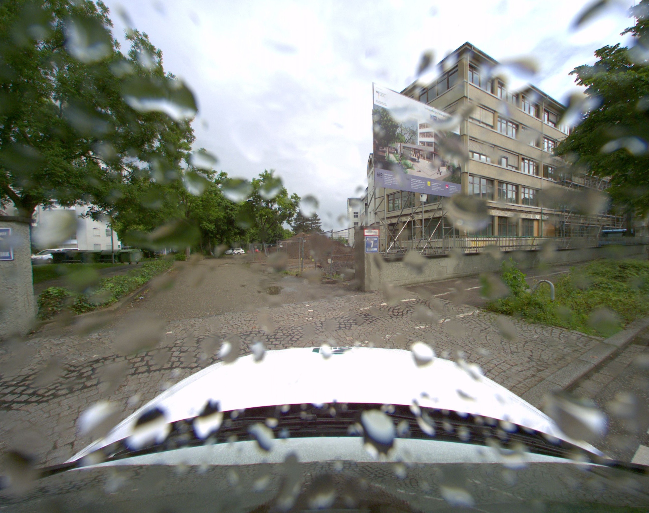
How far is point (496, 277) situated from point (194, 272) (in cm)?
1490

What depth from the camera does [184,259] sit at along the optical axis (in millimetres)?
28180

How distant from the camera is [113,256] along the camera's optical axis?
906 inches

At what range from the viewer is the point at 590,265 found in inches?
326

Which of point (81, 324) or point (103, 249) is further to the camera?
point (103, 249)

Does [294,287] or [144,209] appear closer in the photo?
[294,287]

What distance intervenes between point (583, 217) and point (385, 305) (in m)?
55.3

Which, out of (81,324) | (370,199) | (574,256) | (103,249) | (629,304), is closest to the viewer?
(81,324)

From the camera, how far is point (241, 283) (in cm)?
955

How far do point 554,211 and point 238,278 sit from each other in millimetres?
45263

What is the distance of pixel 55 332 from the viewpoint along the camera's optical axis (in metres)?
4.19

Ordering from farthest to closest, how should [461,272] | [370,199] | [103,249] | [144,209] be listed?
[103,249]
[144,209]
[461,272]
[370,199]

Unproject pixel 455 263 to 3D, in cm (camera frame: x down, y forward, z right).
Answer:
(32, 976, 510)

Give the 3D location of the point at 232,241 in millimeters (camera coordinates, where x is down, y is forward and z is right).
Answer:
(-3337, 59883, -23675)

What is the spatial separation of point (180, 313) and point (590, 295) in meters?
8.94

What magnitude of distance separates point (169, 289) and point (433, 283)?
9.02m

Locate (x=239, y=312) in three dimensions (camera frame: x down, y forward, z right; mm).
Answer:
(1232, 5255, -1946)

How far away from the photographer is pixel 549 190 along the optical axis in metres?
34.9

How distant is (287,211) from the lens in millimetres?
30296

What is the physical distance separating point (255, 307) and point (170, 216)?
35.6ft

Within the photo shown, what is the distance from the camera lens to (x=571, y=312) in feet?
15.5

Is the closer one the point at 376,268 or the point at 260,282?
the point at 376,268

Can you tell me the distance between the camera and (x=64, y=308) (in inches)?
182
